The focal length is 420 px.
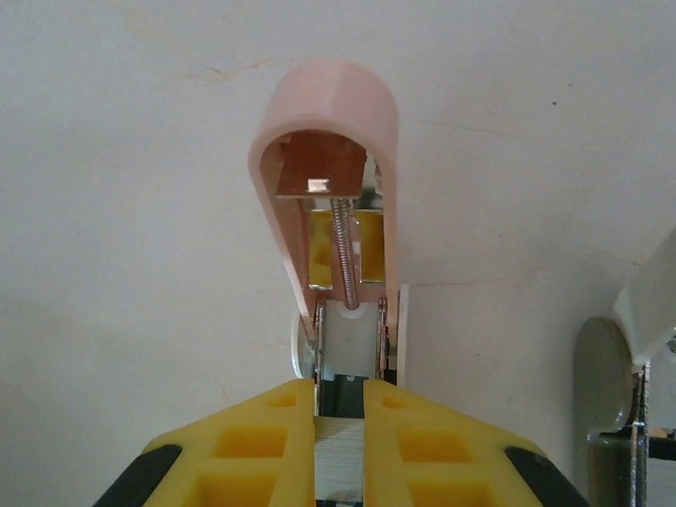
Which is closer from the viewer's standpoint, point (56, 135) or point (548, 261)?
point (548, 261)

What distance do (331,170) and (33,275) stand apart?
0.422 ft

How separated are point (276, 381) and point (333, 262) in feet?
0.172

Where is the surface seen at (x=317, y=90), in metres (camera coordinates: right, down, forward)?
(-0.003, -0.024, 0.060)

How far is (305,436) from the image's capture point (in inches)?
2.63

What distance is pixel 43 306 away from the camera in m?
0.139

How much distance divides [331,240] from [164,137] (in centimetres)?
8.5

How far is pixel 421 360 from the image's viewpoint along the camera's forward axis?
116mm

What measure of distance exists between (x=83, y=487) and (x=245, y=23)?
6.23 inches

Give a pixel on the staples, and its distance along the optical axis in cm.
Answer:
(338, 453), 9.3 cm

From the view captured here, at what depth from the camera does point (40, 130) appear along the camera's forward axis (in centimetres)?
14.7

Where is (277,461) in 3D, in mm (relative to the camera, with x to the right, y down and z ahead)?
(-9, 30, 60)

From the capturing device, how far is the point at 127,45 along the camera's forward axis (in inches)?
5.68

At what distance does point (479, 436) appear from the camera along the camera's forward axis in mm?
67

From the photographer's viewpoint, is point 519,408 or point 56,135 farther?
point 56,135

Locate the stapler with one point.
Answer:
(338,210)

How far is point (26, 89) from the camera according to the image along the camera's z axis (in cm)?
15.0

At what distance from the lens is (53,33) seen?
0.150 meters

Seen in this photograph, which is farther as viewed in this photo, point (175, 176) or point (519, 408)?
point (175, 176)
